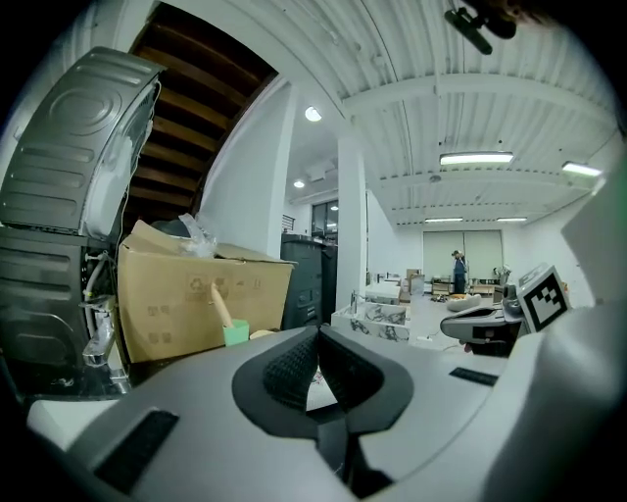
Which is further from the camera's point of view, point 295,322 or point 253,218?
point 295,322

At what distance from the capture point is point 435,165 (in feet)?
6.346

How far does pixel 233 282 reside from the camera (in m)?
0.381

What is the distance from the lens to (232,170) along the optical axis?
4.008 feet

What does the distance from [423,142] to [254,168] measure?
2.307 metres

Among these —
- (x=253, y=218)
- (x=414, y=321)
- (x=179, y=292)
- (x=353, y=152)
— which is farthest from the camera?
(x=414, y=321)

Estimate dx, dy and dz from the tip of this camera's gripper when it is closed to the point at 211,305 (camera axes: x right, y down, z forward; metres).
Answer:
(-0.283, 0.086, 0.222)

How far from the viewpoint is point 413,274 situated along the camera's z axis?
15.372 feet

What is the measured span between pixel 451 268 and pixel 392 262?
2.221 meters

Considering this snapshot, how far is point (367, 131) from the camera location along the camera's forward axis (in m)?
1.614

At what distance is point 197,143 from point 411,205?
468.5 centimetres

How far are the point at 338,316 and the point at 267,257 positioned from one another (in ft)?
1.792

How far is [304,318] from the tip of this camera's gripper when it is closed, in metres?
1.109

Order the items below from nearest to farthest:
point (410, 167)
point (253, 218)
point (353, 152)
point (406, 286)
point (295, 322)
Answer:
point (253, 218)
point (295, 322)
point (353, 152)
point (410, 167)
point (406, 286)

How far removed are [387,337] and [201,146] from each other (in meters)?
2.224

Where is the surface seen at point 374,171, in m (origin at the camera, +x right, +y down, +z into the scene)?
(1.071, -1.476, 2.379)

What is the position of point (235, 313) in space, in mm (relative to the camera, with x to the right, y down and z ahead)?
(-237, 181, 392)

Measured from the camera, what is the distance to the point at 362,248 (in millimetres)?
1377

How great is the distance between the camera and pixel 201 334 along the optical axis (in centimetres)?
30.9

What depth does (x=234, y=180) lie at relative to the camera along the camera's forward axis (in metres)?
1.137

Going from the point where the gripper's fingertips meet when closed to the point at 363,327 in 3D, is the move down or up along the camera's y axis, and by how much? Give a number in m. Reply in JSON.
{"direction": "down", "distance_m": 0.363}

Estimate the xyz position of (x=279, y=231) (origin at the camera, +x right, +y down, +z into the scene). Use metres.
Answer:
(-0.205, -0.119, 0.831)

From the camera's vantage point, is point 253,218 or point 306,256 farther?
point 306,256

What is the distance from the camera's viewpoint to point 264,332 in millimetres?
436

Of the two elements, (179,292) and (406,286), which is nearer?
(179,292)

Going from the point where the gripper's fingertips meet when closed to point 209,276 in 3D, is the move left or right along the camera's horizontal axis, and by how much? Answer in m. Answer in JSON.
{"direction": "left", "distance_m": 0.276}

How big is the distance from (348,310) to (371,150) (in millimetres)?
2301
